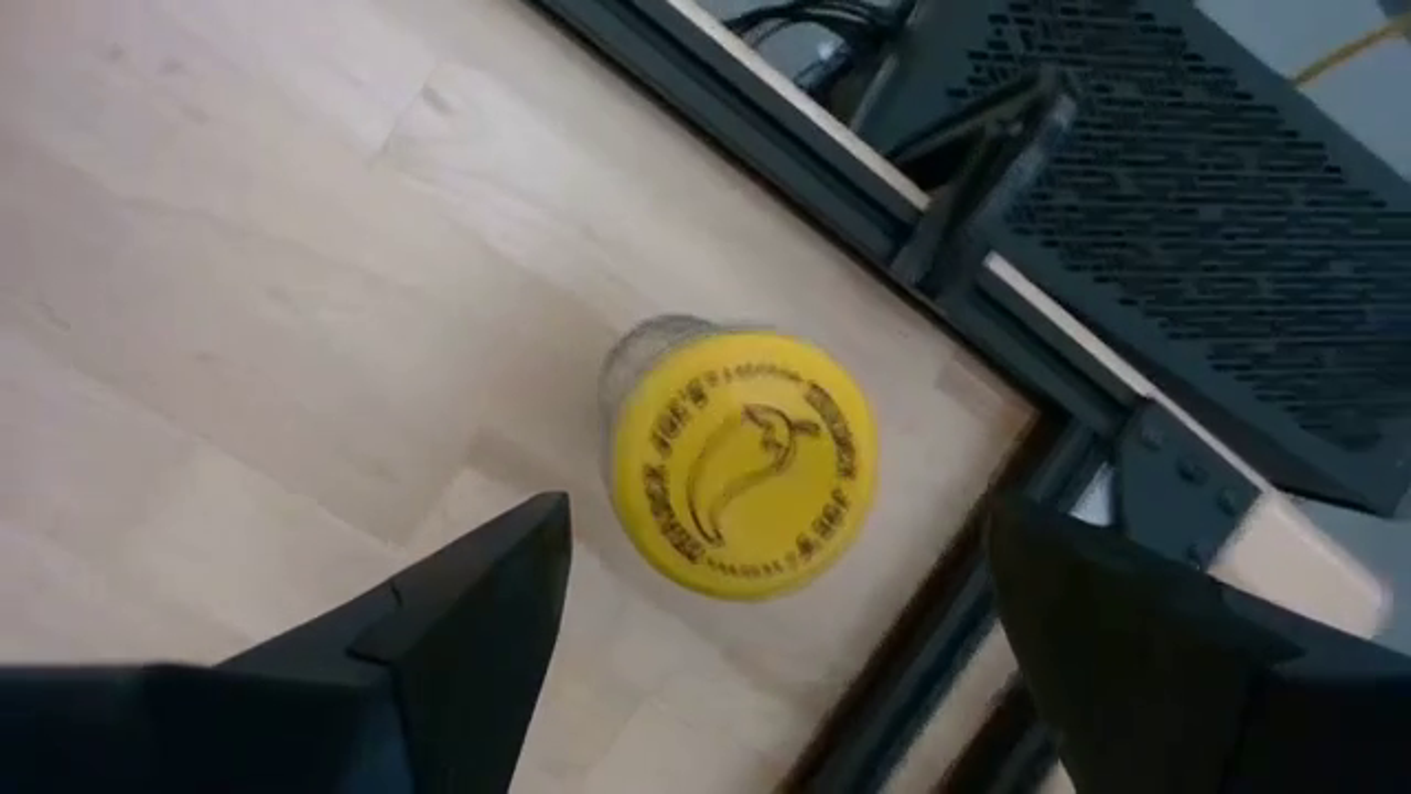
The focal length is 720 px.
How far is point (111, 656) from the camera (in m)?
0.208
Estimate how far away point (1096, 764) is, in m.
0.080
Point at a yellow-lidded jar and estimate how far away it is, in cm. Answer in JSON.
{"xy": [741, 433], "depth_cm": 12.5}
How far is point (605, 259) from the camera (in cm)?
21.9
